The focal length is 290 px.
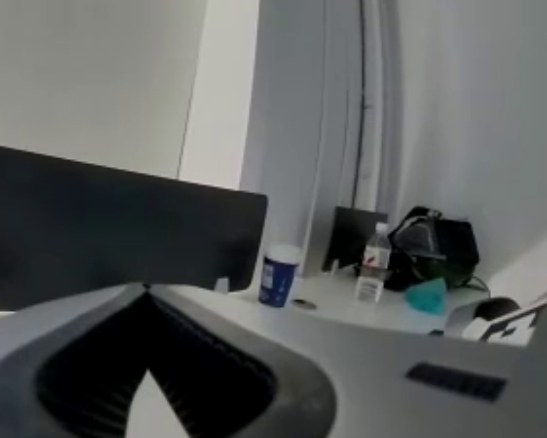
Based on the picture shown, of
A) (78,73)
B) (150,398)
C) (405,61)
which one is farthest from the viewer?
(405,61)

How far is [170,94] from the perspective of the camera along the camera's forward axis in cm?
77.1

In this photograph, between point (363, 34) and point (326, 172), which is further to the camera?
point (363, 34)

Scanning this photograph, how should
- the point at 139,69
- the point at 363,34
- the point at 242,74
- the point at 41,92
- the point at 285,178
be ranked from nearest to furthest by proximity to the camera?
the point at 41,92 → the point at 139,69 → the point at 242,74 → the point at 285,178 → the point at 363,34

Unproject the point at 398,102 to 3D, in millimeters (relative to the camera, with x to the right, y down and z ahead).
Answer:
(907, -754, 2046)

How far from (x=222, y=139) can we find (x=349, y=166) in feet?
3.115

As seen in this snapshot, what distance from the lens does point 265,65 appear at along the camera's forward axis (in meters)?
0.788

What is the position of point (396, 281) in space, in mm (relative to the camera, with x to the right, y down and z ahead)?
(440, 225, 1129)

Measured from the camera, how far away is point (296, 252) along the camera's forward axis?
71.7 centimetres

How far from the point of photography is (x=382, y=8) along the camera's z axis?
1.752 metres

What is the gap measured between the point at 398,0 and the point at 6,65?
8.576 ft

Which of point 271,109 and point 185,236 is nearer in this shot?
point 185,236

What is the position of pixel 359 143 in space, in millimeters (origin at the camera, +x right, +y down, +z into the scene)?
(486, -399, 1686)

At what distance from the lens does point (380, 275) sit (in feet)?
2.929

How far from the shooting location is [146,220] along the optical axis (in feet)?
1.532

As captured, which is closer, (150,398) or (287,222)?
(150,398)

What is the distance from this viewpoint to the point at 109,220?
409 mm

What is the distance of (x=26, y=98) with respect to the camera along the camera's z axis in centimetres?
43.6

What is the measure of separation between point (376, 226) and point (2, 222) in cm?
89.9

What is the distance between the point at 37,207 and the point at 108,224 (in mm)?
116

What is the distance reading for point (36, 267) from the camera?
1.071 ft

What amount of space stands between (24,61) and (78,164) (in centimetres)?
36.2

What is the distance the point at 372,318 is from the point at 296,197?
505mm
